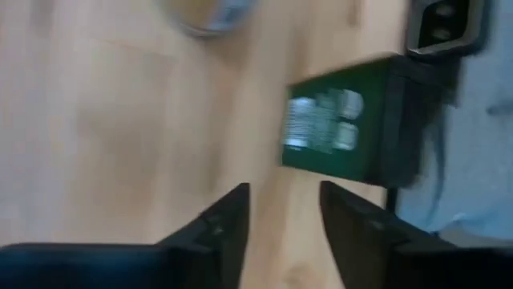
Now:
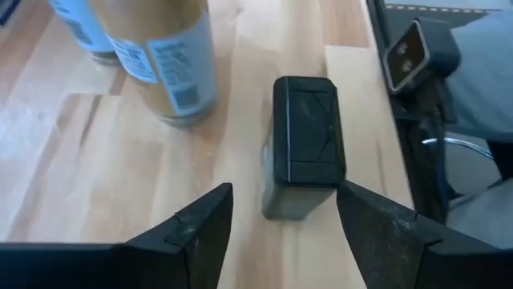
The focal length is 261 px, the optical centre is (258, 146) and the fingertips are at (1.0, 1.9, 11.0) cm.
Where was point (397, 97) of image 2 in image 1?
[415, 59]
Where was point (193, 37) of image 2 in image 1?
out of view
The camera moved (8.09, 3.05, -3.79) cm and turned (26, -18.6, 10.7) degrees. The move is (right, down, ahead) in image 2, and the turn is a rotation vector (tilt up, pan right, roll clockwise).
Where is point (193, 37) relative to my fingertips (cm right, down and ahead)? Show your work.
Match in image 1: out of view, so can't triangulate
Estimated depth ≈ 14.0 cm
Right of the camera = (x - centre x) × depth / focal length = (193 - 258) × 14.0 / 261 = -3.5 cm
Down from the camera = (y - centre y) × depth / focal length = (37 - 146) × 14.0 / 261 = -5.8 cm
Offset = (right, down, depth) - fingertips = (-3.5, -5.8, 14.0) - (1.0, 1.9, 11.0) = (-4.5, -7.7, 3.0) cm
Is that point where the fingertips would close? no
